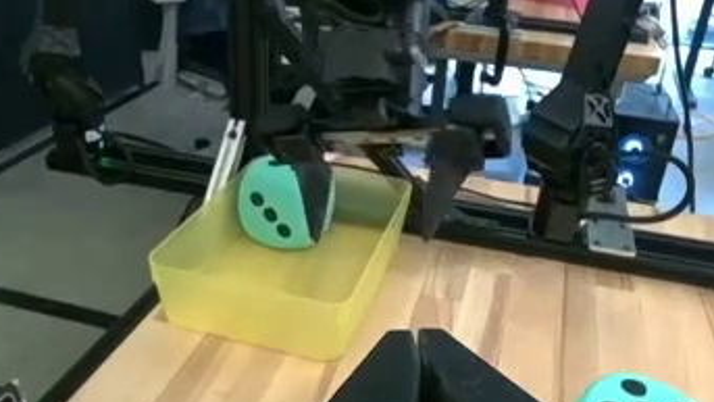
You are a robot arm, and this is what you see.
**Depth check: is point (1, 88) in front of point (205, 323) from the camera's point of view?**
no

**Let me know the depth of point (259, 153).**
79.5 cm

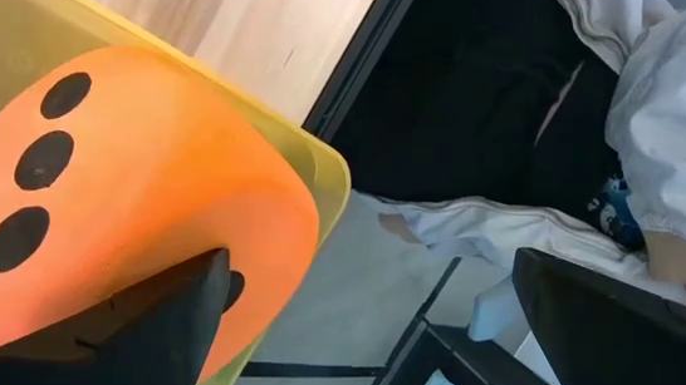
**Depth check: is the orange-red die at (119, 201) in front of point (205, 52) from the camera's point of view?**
yes

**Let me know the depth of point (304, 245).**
12.9 cm

